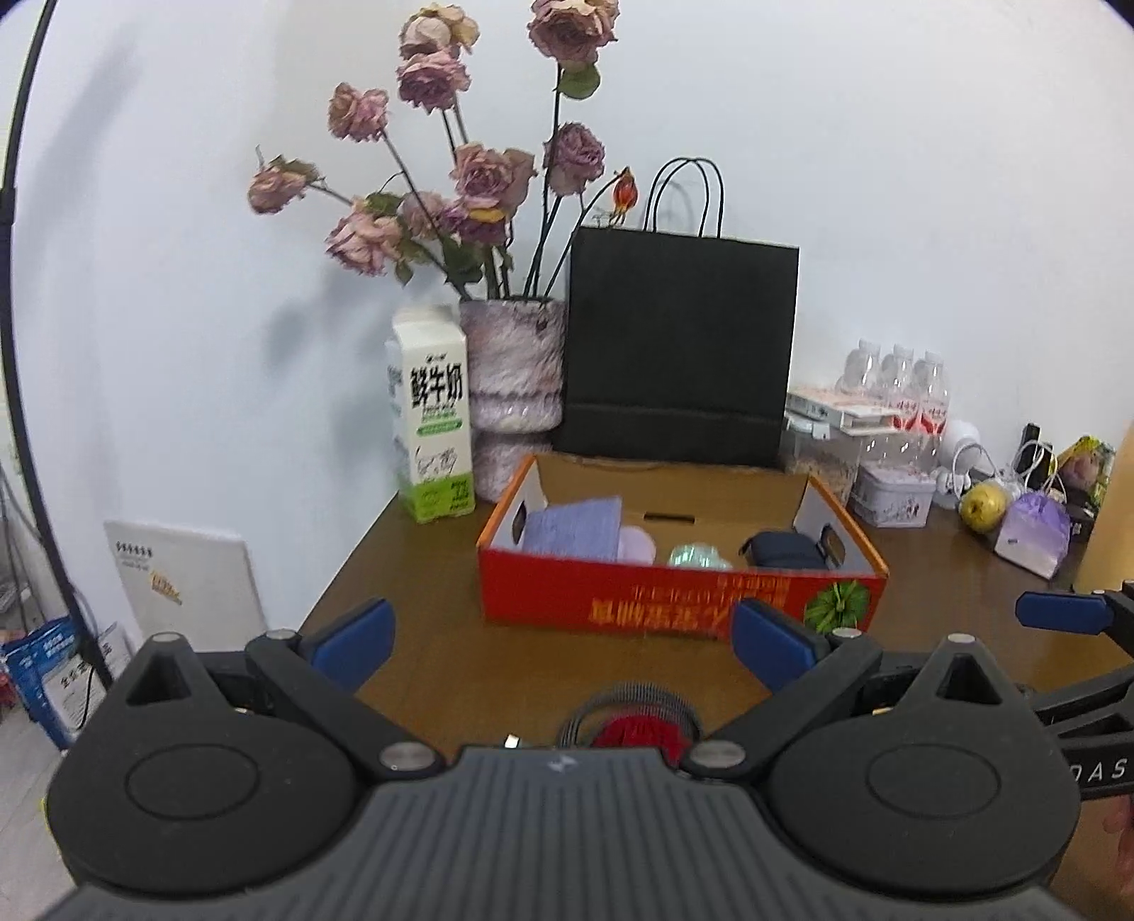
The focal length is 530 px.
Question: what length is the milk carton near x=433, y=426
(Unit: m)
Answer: 0.233 m

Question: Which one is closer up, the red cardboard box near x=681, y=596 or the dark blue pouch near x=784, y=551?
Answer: The red cardboard box

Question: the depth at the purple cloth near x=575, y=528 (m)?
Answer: 0.470 m

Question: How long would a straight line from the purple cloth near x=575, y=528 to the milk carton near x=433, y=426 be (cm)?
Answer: 19.0 cm

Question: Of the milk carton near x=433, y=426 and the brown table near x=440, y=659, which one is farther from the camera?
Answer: The milk carton

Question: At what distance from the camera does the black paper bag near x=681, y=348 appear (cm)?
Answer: 55.2 cm

